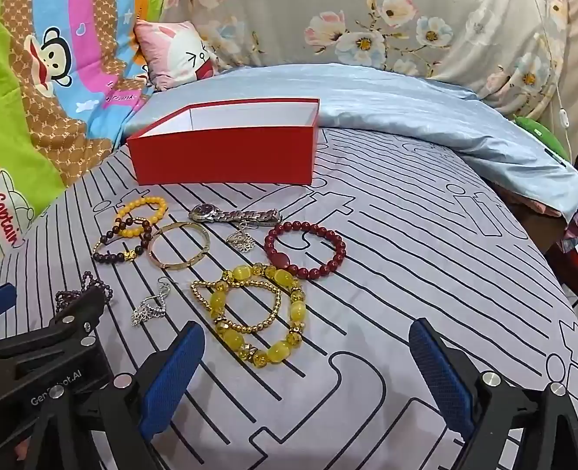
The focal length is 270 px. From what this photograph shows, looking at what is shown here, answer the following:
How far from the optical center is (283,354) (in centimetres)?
14.0

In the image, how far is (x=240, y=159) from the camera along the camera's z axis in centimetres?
27.9

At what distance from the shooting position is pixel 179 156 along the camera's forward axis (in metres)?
0.283

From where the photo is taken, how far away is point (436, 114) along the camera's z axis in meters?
0.524

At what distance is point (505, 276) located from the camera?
0.572 feet

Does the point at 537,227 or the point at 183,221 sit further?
the point at 537,227

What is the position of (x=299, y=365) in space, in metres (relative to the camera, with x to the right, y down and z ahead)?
(0.005, 0.072, 0.138)

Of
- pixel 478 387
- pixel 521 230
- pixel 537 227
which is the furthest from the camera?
pixel 537 227

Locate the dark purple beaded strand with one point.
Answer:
(88, 283)

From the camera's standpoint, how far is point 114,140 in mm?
472

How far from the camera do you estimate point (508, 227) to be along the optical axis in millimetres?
226

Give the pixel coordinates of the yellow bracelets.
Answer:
(254,315)

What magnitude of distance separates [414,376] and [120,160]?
0.508 m

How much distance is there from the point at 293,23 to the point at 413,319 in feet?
4.055

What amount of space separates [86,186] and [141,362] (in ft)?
1.111

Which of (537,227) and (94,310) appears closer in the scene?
(94,310)

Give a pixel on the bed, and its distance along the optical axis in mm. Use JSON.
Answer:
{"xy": [393, 263], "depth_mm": 195}

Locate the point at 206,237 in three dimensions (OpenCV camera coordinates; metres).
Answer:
(-0.072, 0.002, 0.228)

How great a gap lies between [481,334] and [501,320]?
0.085 feet

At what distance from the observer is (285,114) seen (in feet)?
1.346
